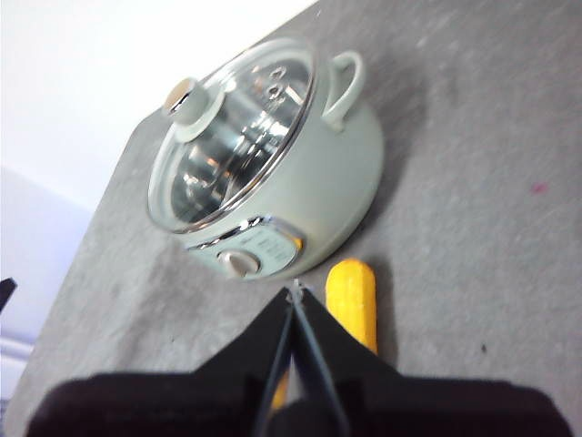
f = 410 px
1. Determine whether the pot at pixel 300,182 is narrower than 0.4m. (Y/N)
Y.
2. Kindly provide the distance between the corn at pixel 352,304 and the pot at pixel 300,182.
~0.111m.
